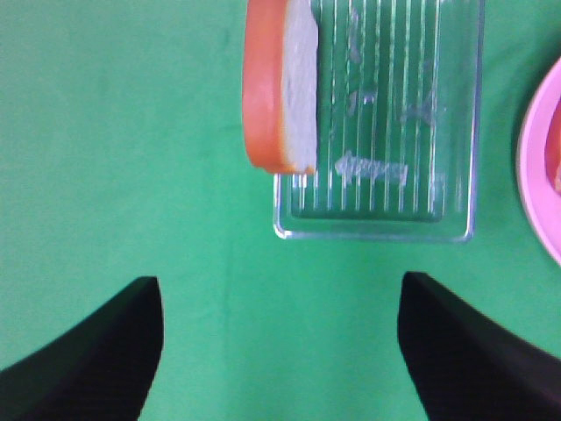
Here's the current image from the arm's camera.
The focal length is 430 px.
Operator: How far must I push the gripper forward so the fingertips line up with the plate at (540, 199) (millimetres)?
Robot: around 186 millimeters
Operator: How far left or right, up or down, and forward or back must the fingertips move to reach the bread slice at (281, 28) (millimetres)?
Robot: 3 millimeters right, 71 millimeters up, 123 millimeters forward
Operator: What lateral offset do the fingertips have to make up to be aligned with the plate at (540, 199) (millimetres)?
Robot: 190 millimeters right
